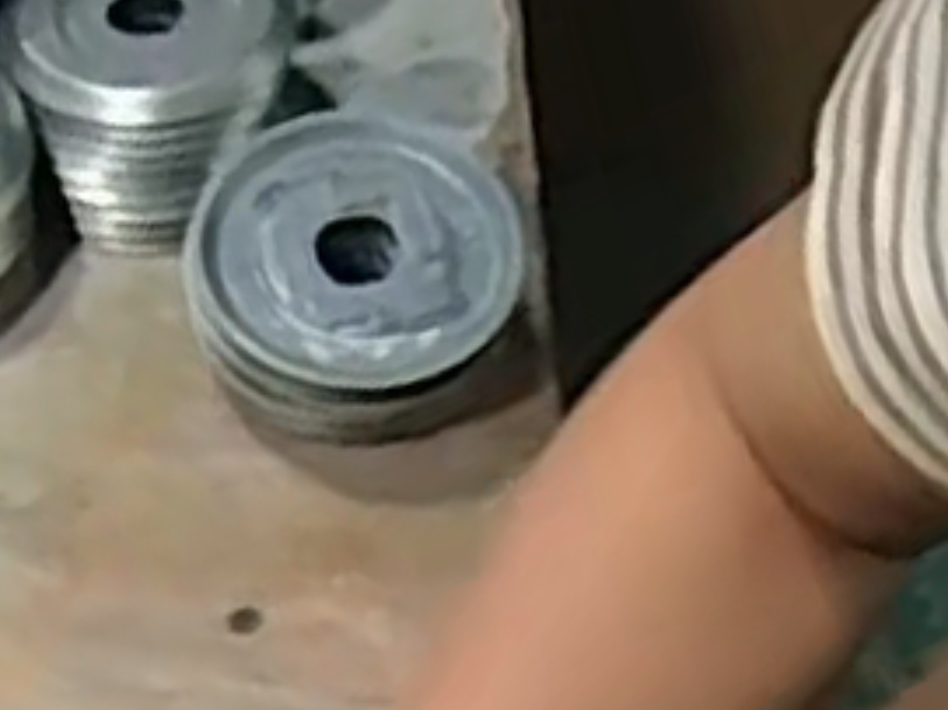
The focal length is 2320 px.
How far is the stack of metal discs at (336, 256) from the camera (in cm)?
63.0
